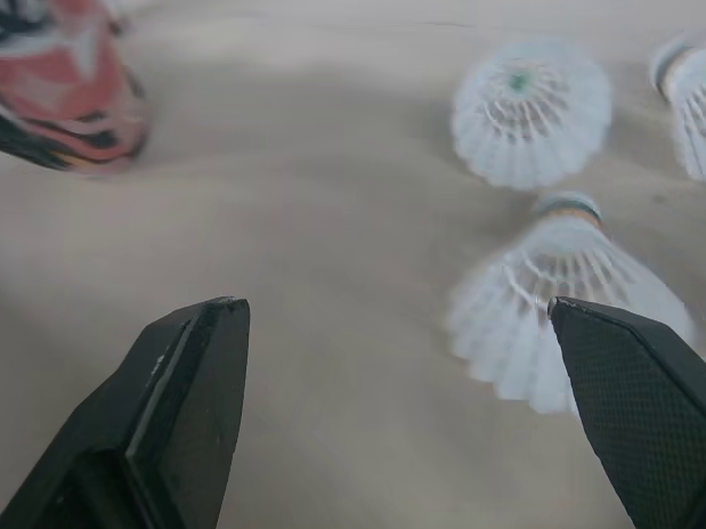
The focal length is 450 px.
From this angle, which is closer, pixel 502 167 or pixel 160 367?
pixel 160 367

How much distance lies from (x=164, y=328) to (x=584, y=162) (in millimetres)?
191

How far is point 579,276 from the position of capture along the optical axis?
6.25 inches

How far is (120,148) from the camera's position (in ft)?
0.855

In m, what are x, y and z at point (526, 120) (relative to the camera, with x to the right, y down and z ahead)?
(0.080, -0.067, 0.207)

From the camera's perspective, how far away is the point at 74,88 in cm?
21.9

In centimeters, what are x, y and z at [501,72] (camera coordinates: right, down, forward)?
(7.1, -9.2, 21.2)

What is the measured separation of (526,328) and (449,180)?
8.1cm

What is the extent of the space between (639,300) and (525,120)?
99 millimetres

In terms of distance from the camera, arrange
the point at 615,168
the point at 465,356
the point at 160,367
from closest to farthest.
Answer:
the point at 160,367
the point at 465,356
the point at 615,168

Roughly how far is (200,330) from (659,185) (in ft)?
0.642

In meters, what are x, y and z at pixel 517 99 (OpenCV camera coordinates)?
(0.077, -0.077, 0.209)

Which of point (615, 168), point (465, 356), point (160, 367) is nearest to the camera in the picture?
point (160, 367)

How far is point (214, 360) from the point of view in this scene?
7.5cm

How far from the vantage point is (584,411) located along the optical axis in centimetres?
8.8

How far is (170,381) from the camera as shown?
6.2 centimetres

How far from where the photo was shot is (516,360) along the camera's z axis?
0.490 ft

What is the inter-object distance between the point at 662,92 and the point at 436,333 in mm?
167

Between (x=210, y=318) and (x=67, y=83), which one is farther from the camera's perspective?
(x=67, y=83)

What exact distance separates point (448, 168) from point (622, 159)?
7.6 centimetres

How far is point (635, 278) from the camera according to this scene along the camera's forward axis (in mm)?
154

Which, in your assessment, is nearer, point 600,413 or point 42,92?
point 600,413

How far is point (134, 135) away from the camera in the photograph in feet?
0.865
